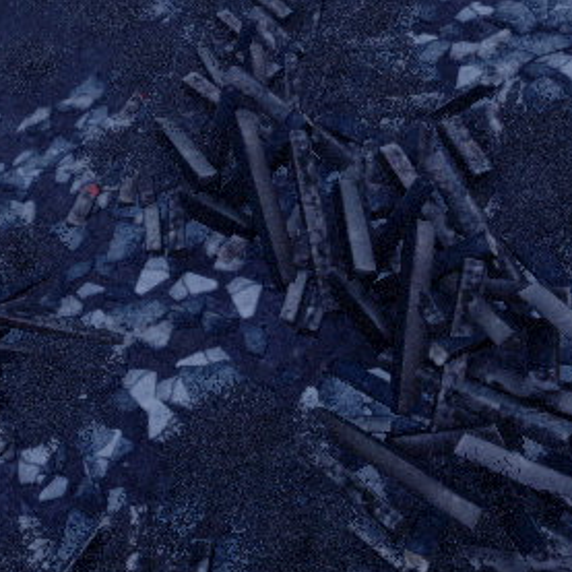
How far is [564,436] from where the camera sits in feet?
16.1

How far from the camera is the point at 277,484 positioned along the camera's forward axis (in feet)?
17.3

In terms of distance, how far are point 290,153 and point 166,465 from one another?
10.8ft

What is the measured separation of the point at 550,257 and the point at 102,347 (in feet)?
13.0

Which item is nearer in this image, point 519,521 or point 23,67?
point 519,521

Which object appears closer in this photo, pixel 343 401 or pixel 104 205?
pixel 343 401

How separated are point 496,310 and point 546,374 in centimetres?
68

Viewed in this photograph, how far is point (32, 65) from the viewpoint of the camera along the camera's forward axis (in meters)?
9.15

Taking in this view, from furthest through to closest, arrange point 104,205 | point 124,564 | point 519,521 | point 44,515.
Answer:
point 104,205, point 44,515, point 124,564, point 519,521

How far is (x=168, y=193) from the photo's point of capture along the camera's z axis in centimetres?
745

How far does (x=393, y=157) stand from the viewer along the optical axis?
6.58 m

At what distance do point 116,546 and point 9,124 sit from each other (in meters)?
6.34

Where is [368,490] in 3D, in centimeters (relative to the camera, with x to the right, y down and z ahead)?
(53, 145, 485)

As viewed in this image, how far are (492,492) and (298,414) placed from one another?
1.48 meters

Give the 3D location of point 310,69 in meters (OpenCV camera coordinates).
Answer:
(0.19, -2.40, 7.70)

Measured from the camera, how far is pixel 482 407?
527cm

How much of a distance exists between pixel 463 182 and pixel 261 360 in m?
2.39

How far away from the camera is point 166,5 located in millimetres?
9268

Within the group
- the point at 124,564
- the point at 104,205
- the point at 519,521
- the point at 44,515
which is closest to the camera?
the point at 519,521

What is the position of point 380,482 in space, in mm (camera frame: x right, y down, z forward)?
(668, 1507, 5266)

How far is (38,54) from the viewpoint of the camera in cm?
929

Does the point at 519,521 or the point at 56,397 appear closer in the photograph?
the point at 519,521

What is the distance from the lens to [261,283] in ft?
21.4
